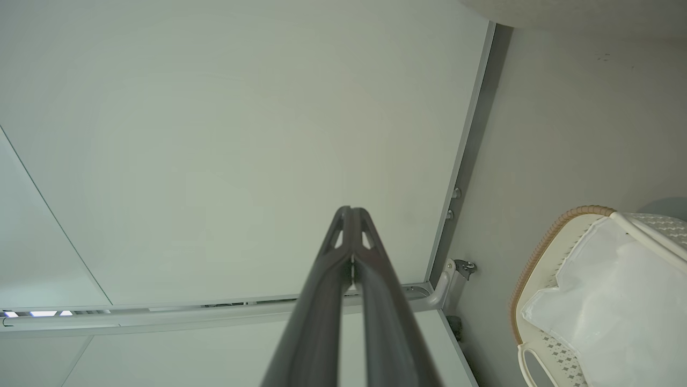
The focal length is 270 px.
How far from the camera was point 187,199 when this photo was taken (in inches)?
29.75

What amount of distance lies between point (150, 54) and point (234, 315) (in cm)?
80.3

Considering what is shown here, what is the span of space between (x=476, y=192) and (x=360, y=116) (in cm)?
42.7

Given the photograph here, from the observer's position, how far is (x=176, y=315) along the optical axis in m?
0.87

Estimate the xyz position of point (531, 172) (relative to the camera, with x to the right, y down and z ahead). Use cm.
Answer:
(42.7, -4.5, 59.0)

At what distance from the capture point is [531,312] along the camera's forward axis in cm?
44.6

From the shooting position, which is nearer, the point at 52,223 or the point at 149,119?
the point at 149,119

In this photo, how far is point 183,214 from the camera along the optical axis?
77.9 centimetres

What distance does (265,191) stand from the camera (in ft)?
2.52

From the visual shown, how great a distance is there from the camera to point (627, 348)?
0.35 meters

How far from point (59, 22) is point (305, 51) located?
527mm

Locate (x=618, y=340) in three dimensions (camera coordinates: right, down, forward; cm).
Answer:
(40.3, 21.7, 36.3)

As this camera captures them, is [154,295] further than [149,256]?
Yes

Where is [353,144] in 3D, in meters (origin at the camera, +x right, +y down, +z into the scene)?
(0.028, -0.131, 0.716)

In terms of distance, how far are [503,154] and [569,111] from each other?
195 mm

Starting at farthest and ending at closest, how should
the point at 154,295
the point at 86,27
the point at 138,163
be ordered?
the point at 154,295
the point at 138,163
the point at 86,27

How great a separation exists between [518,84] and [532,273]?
0.45m

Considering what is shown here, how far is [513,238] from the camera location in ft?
2.14

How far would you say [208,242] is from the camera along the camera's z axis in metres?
0.84

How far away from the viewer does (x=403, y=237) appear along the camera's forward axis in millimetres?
903

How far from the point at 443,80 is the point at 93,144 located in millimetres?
905

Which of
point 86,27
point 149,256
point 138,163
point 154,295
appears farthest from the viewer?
point 154,295

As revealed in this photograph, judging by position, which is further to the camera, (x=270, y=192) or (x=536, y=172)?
(x=270, y=192)
